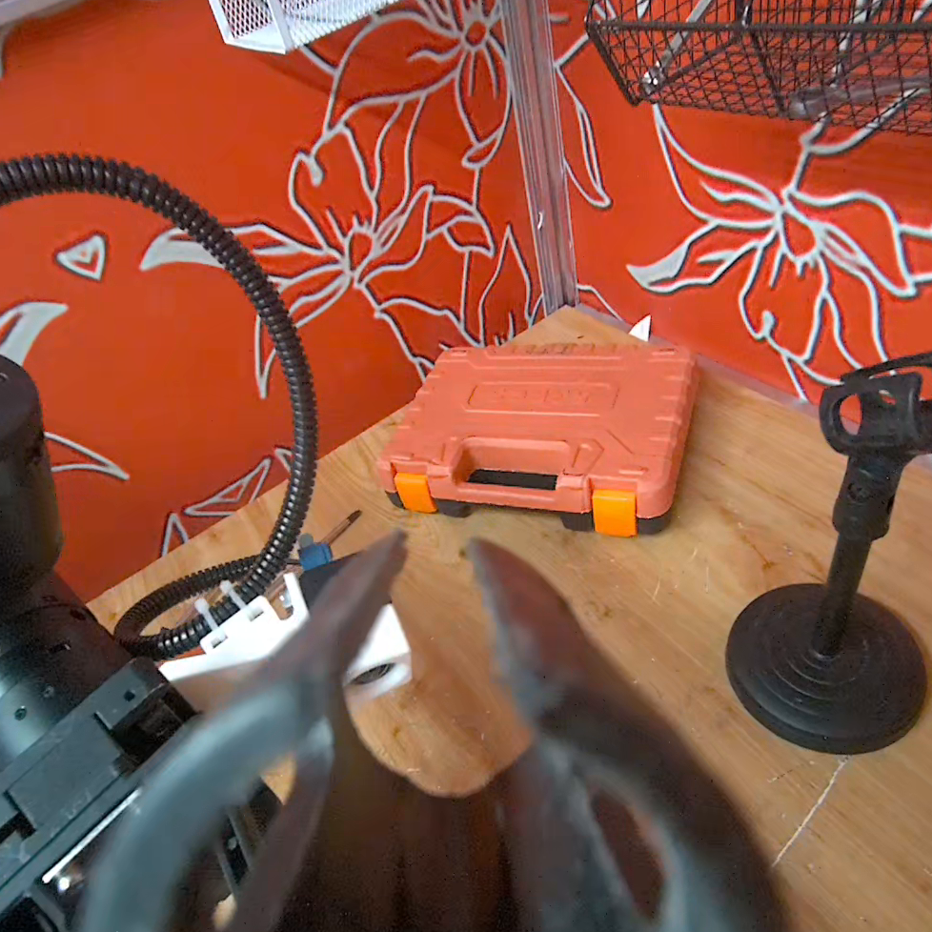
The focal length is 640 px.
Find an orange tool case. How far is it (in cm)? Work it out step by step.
Position in the image: (535, 428)
Edge pixels: (403, 412), (683, 446)
Span in pixels = √((683 − 403)² + (446 − 412)²) = 282 px
Physical span ≈ 26.8 cm
Depth = focal length × physical span / span in pixels = 640 × 26.8 / 282 = 60.8 cm
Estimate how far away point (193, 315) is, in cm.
63.5
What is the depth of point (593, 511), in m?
0.526
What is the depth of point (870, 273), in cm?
51.1
